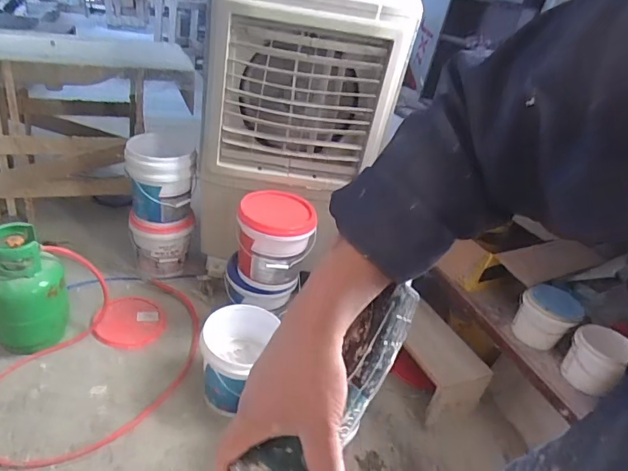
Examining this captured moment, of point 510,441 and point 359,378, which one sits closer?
point 359,378

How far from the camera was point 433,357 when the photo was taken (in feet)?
4.963

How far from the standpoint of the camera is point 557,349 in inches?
59.18

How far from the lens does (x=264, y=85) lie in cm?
151.1

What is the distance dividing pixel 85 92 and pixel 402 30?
5.045 ft

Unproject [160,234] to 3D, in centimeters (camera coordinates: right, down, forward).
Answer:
(-62.6, -0.4, 177.5)

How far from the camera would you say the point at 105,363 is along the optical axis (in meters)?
1.502

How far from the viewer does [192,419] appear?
54.44 inches

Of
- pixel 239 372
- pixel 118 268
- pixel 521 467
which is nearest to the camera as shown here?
pixel 521 467

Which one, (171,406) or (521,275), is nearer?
(171,406)

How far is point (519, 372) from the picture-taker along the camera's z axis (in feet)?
5.300

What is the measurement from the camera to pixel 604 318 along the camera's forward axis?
4.785 feet

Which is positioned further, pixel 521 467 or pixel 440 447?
pixel 440 447

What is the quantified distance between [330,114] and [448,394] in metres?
1.016

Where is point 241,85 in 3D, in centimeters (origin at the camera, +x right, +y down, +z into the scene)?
(-24.7, -50.9, 150.1)

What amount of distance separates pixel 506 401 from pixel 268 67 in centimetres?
141.6

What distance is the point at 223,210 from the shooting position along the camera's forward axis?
1.723 m

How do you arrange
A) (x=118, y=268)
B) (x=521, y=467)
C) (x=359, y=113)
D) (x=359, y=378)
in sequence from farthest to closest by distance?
(x=118, y=268), (x=359, y=113), (x=521, y=467), (x=359, y=378)

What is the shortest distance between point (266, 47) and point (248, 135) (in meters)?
0.299

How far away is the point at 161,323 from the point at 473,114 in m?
1.593

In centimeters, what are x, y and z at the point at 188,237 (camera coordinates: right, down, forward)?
(-52.9, 0.8, 183.6)

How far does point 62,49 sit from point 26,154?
1.773 feet

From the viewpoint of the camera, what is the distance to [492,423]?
1625mm
